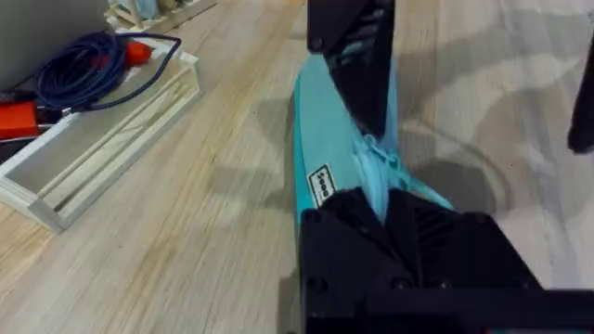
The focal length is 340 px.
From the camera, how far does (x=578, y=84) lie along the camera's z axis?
0.393m

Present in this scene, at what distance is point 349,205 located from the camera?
17.5 centimetres

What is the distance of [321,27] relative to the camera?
0.175m

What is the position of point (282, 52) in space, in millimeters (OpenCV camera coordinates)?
(-14, -138, 397)

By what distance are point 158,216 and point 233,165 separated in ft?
0.243

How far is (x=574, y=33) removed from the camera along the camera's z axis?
0.458m

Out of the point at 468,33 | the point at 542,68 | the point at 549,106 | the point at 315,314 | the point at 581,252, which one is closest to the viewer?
the point at 315,314

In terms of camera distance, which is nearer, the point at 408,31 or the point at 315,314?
the point at 315,314

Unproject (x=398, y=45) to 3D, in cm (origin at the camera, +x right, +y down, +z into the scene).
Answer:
(12.9, -15.4, 41.8)

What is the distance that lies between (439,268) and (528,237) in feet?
0.614

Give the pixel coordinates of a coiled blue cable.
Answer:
(80, 64)

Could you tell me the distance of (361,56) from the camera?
0.180 m

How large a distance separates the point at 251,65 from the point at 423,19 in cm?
25.1

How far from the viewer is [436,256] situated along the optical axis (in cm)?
14.2

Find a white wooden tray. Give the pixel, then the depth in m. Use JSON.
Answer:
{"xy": [122, 110], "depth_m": 0.293}

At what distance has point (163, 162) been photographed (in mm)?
295

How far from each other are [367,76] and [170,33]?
312 mm

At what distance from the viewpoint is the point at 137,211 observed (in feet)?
0.870
